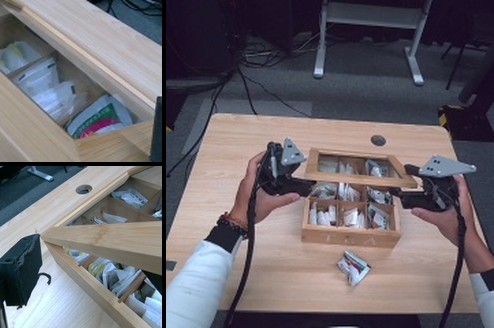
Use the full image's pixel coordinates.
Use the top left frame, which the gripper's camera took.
Operator: Which is farther from the spot the photo was taken from, pixel [125, 6] or pixel [152, 60]?
Robot: pixel [125, 6]
Operator: How far apart, point to point, are pixel [160, 26] and pixel [147, 23]? Give it in m.
Robot: ~0.08 metres
Operator: What's the distance from my viewpoint to pixel [146, 6]? Give it in m.
Robot: ~1.98 metres
Operator: At what distance from the camera does pixel [147, 23] appear? Give it in m.
Robot: ~1.84 metres
Operator: How far is pixel [160, 26] from me, looking through this camera? Give it in m.
Robot: ~1.85 metres
